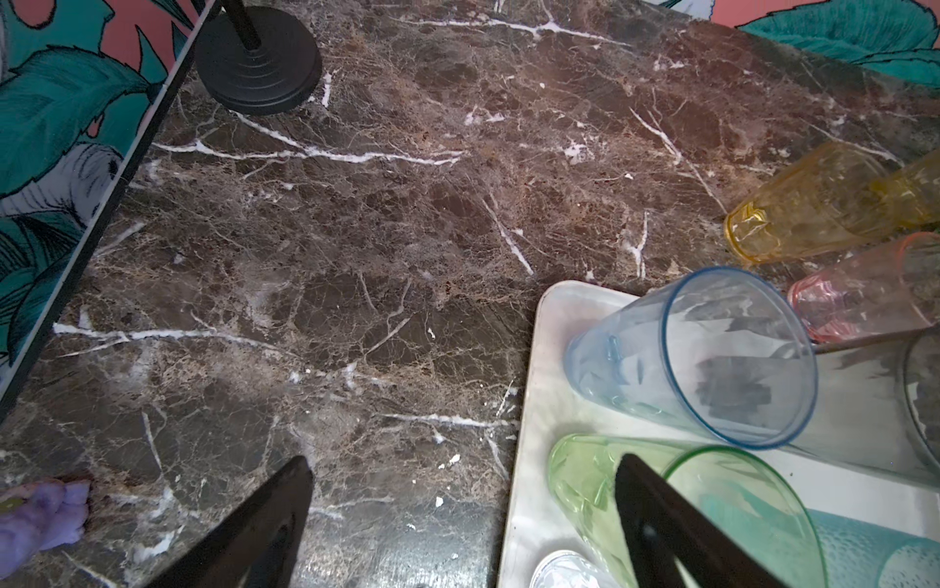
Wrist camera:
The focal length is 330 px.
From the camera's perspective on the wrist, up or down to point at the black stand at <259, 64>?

up

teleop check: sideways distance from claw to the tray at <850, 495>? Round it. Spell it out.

thirty-five centimetres to the right

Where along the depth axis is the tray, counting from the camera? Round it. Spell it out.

twenty-nine centimetres

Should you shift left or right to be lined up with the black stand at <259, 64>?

left

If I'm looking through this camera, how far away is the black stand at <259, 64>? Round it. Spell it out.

thirty-one centimetres

